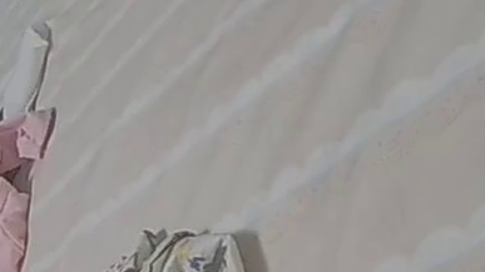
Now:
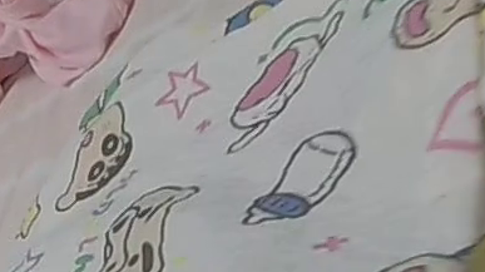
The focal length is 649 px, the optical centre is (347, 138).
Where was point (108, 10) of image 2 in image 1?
[11, 247]
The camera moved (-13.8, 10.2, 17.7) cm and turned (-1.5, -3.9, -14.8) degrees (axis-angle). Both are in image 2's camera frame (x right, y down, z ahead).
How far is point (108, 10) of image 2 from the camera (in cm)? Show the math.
Same point in image 1: (11, 247)
Lens distortion: too large to triangulate
Depth ≈ 45.2 cm
